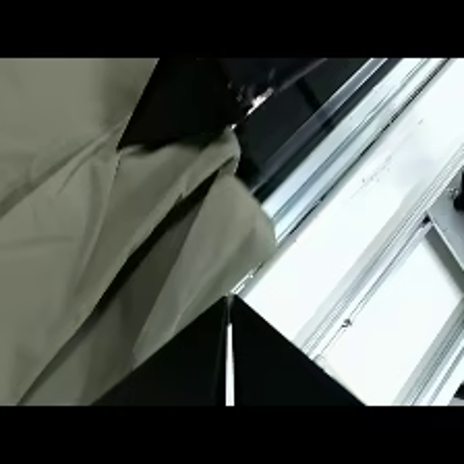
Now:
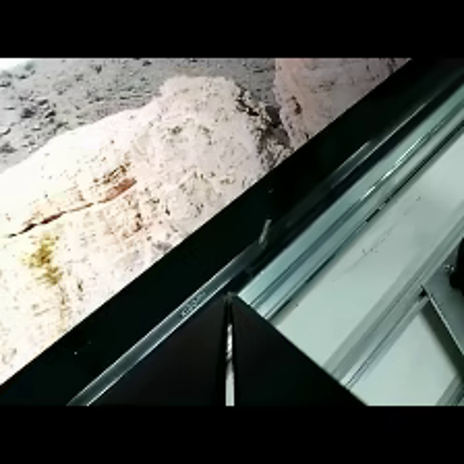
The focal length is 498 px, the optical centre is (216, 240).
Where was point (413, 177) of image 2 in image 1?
[413, 99]
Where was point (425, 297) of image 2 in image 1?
[429, 222]
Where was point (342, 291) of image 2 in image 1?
[344, 221]
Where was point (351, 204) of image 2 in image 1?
[349, 132]
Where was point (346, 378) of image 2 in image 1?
[352, 307]
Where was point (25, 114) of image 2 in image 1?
out of view
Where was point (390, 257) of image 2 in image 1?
[392, 185]
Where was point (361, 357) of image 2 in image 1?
[366, 286]
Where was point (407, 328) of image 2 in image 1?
[411, 255]
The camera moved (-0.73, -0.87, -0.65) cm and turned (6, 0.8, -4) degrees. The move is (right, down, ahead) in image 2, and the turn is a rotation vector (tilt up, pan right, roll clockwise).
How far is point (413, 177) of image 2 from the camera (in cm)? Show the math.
Match in image 1: (413, 99)
Lens distortion: small
With the camera's turn undone = (413, 99) rotated by (-6, -0.8, 4) degrees = (408, 168)
Disparity in y = 168 − 177 = -9 px, too small to triangulate
Depth ≈ 52.3 cm
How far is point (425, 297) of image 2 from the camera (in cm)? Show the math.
Match in image 1: (429, 222)
Lens distortion: small
With the camera's turn undone = (429, 222) rotated by (-6, -0.8, 4) degrees = (420, 289)
Disparity in y = 289 − 297 = -8 px, too small to triangulate
Depth ≈ 51.4 cm
